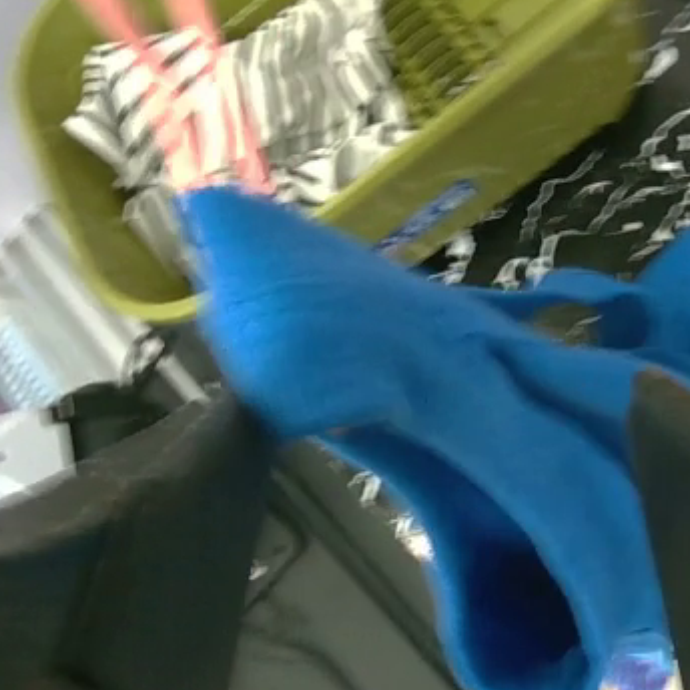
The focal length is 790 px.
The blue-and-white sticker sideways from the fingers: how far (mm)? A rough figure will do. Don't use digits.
right by two millimetres
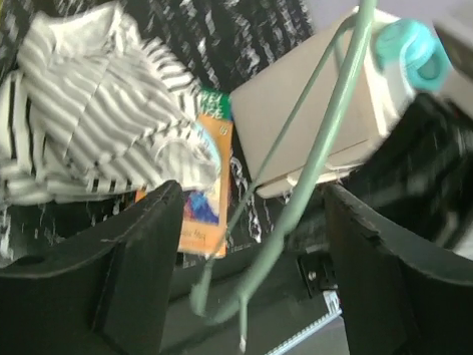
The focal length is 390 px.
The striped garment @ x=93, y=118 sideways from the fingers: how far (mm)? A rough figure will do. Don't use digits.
left by one hundred ninety-four millimetres
